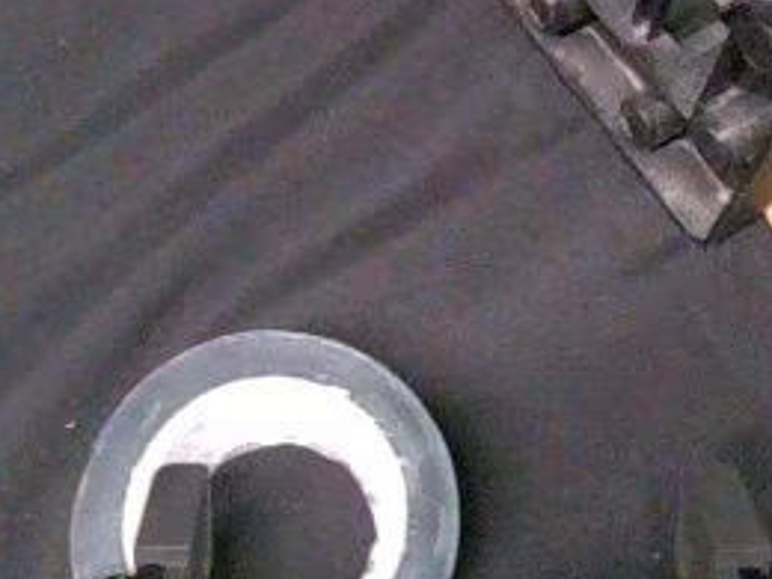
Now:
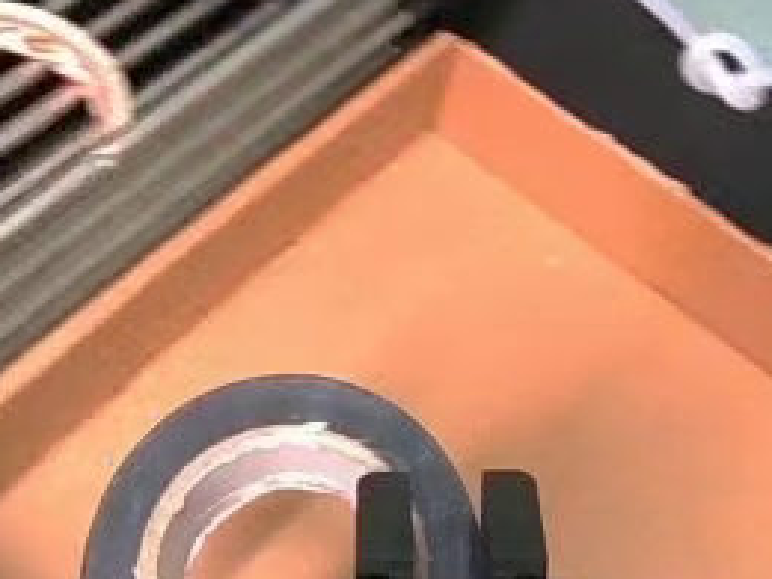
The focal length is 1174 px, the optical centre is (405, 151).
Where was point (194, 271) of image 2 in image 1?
out of view
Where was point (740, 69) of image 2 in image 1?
out of view
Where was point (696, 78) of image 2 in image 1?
out of view
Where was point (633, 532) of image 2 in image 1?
out of view
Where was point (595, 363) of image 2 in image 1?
out of view
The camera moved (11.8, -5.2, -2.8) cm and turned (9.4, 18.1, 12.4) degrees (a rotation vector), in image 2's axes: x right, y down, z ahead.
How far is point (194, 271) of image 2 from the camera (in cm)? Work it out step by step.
Match in image 1: out of view, so can't triangulate
Depth by eye ≈ 29.5 cm
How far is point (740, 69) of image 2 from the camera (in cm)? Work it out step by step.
Match in image 1: out of view, so can't triangulate
Depth by eye ≈ 40.7 cm
